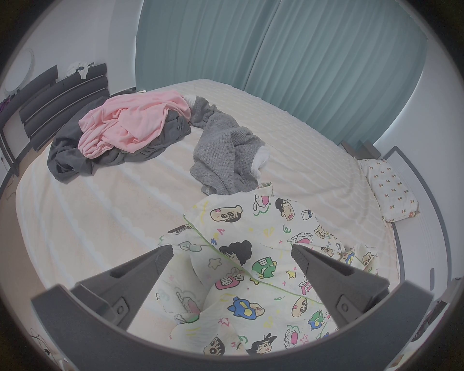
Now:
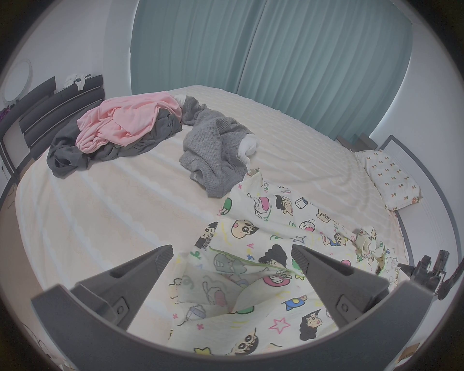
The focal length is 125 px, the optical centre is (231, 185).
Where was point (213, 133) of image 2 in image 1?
[228, 148]
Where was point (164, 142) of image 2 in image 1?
[173, 146]
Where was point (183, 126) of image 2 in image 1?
[192, 128]
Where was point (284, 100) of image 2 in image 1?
[292, 100]
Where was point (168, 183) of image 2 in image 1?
[179, 196]
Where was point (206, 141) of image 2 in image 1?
[221, 157]
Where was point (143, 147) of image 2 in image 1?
[151, 153]
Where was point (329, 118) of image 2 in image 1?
[336, 122]
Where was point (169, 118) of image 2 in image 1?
[178, 121]
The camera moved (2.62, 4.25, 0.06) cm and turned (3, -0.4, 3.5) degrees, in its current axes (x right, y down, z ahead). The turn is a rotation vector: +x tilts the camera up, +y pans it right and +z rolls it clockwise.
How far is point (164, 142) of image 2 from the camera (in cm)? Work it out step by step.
Match in image 1: (173, 146)
Lens distortion: too large to triangulate
Depth ~ 31.1 cm
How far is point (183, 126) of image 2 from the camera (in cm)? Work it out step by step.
Match in image 1: (192, 128)
Lens distortion: too large to triangulate
Depth ~ 38.6 cm
